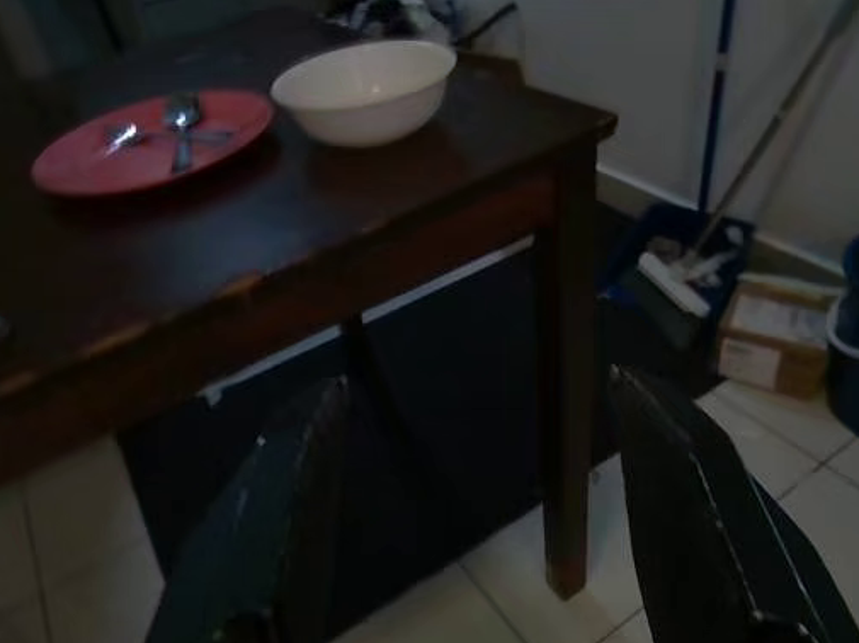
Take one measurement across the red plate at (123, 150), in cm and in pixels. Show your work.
Actual span ≈ 20.4 cm
Edge pixels: (33, 173), (272, 113)
Span in the image = √((272 - 33)² + (173 - 113)²) = 246 px
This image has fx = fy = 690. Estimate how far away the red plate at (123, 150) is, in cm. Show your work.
Distance from the camera = focal length × actual span / span in the image = 690 × 20.4 / 246 = 57.2 cm
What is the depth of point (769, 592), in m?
0.07
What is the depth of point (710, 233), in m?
1.35
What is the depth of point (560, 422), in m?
0.75
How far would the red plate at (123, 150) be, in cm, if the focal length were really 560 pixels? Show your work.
Distance from the camera = focal length × actual span / span in the image = 560 × 20.4 / 246 = 46.4 cm
